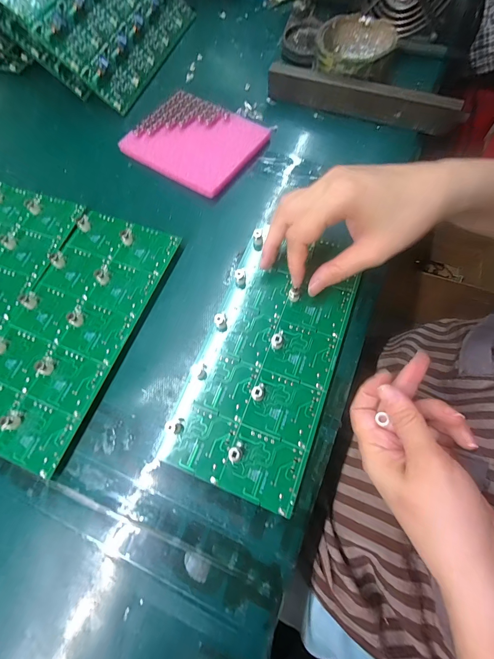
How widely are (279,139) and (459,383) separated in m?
0.331

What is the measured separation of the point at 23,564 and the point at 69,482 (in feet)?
0.177

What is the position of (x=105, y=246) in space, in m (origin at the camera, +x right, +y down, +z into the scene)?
(-0.139, -0.082, 0.286)

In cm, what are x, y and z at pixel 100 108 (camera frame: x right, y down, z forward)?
(-18.6, -28.0, 36.8)

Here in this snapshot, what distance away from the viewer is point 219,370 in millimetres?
237

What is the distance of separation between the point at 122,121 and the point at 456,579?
1.696 ft

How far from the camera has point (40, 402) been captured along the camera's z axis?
232 millimetres

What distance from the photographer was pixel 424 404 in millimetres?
211

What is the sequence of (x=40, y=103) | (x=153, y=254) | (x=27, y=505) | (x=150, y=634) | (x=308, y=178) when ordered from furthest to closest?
(x=40, y=103) → (x=308, y=178) → (x=153, y=254) → (x=27, y=505) → (x=150, y=634)

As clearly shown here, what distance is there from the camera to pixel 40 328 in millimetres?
256

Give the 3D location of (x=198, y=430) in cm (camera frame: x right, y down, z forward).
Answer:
(-3.7, 7.6, 21.9)

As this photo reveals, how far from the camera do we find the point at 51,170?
0.338 meters

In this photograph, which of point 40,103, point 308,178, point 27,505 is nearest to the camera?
point 27,505

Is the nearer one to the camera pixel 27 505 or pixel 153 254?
pixel 27 505

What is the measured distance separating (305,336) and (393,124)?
28.6cm

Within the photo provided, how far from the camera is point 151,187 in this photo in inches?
12.76

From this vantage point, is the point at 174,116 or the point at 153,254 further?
the point at 174,116

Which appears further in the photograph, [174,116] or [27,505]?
[174,116]

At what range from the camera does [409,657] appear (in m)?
0.242

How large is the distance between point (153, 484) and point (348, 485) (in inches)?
7.21

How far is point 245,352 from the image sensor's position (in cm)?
24.1

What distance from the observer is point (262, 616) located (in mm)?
184

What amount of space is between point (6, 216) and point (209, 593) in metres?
0.386
